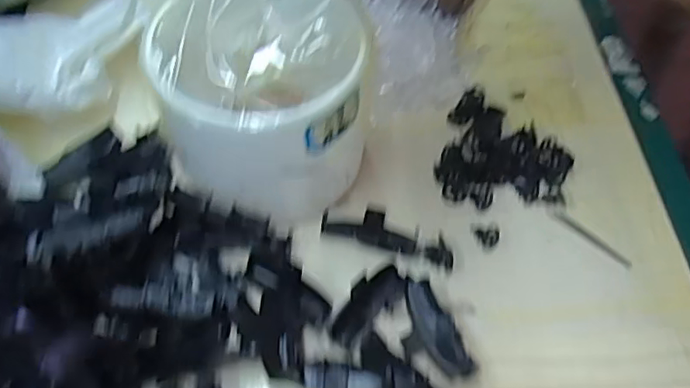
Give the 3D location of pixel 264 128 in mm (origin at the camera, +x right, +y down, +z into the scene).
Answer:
(-28, -23, 197)

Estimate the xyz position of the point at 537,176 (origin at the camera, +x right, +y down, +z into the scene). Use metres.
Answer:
(0.090, -0.008, 0.268)

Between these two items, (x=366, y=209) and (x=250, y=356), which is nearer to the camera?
(x=250, y=356)

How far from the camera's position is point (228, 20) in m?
0.22

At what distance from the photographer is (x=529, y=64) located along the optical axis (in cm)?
31.6

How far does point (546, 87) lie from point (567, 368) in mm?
150

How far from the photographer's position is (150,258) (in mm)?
224

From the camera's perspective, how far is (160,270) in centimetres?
22.3

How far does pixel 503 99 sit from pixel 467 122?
2.7 centimetres

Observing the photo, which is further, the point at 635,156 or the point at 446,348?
the point at 635,156

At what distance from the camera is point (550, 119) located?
0.29m

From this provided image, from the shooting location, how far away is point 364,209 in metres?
0.26

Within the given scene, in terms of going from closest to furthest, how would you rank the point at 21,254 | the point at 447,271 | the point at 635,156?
the point at 21,254
the point at 447,271
the point at 635,156

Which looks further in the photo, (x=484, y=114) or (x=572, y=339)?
(x=484, y=114)

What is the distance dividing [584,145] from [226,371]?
0.20m

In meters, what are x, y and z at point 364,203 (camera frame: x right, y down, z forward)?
(0.009, 0.004, 0.261)

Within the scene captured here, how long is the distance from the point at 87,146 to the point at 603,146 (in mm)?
247

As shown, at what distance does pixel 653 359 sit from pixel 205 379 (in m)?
0.17

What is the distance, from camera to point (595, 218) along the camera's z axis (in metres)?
0.26

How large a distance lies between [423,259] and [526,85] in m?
0.12

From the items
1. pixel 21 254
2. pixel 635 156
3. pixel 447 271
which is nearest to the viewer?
pixel 21 254

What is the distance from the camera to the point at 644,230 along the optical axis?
257mm

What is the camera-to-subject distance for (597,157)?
0.28m
